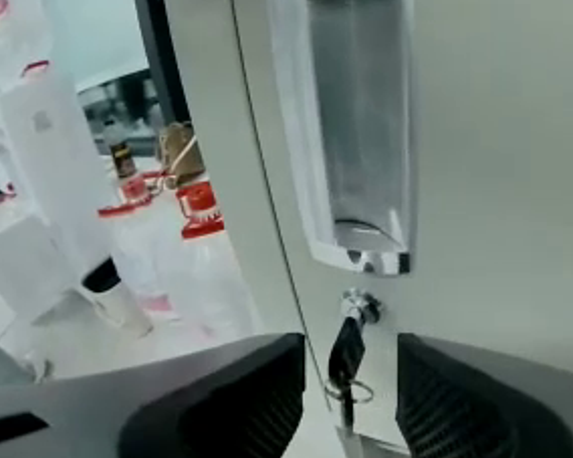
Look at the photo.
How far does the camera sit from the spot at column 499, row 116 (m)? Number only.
0.067

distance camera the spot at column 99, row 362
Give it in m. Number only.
0.969

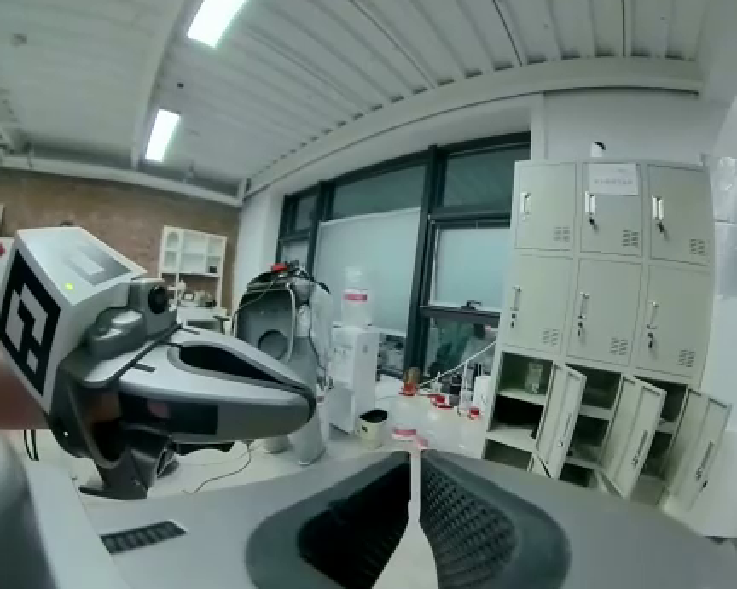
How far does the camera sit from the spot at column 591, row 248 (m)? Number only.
0.863

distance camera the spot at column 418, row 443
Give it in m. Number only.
1.548

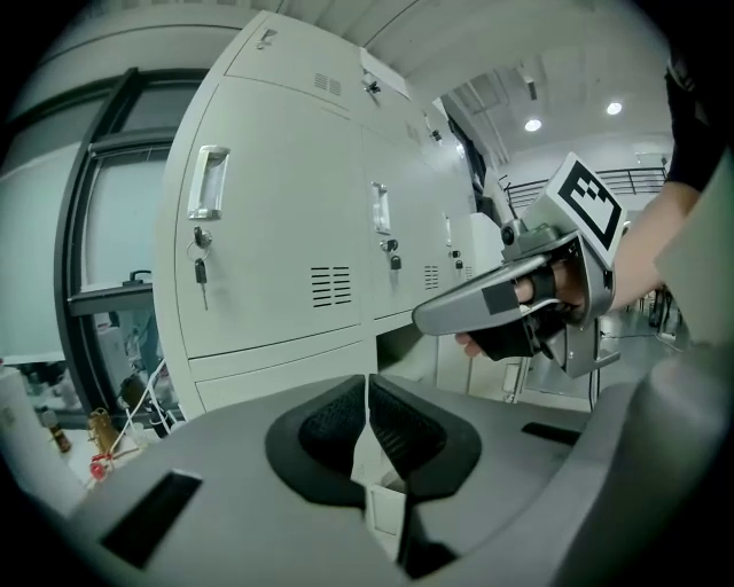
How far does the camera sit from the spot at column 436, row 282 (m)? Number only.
0.476

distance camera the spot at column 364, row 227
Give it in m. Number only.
0.314

